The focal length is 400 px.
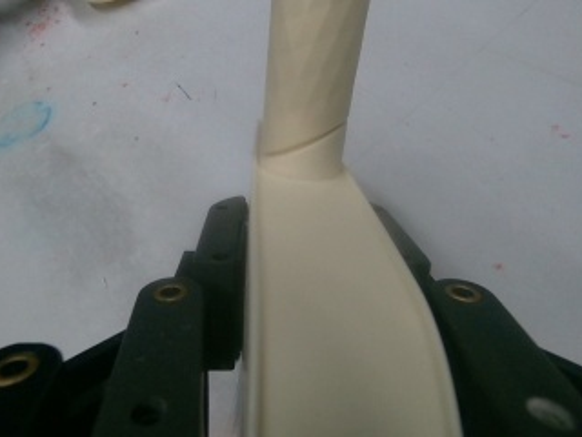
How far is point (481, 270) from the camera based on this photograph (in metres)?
0.175

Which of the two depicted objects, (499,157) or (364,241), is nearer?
(364,241)

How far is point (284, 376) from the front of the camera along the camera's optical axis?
0.064 metres

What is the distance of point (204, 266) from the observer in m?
0.080

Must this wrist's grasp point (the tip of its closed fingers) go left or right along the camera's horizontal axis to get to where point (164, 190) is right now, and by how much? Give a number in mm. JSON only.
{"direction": "left", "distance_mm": 75}

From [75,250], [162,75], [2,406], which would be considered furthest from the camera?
[162,75]

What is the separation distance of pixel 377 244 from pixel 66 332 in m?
0.178

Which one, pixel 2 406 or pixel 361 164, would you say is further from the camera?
pixel 361 164

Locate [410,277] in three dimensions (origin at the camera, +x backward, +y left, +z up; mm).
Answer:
(-79, -23, -11)

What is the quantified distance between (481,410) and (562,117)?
203 millimetres

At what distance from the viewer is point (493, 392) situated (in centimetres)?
5.3

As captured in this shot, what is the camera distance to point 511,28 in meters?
0.243

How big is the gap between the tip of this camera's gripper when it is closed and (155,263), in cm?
11.7

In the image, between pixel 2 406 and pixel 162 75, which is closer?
pixel 2 406

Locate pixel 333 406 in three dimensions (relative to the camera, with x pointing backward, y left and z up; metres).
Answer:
(-0.061, -0.006, -0.029)

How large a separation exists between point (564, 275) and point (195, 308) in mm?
164

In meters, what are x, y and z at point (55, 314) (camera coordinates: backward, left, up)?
(-0.199, 0.124, -0.050)

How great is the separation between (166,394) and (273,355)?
0.021 metres

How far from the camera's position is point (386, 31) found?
10.27 inches

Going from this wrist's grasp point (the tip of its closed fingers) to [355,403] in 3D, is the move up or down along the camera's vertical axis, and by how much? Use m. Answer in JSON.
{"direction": "down", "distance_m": 0.022}

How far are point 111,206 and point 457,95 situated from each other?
0.208m

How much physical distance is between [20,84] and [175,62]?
0.466 feet

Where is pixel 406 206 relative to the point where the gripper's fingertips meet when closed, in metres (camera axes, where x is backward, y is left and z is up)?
(-0.083, -0.055, 0.012)

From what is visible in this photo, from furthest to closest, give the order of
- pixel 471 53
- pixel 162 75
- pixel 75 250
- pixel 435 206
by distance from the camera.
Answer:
pixel 162 75
pixel 471 53
pixel 75 250
pixel 435 206

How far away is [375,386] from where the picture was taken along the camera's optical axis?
0.063 metres

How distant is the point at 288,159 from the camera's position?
0.104 m

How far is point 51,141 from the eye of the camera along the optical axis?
0.268 meters
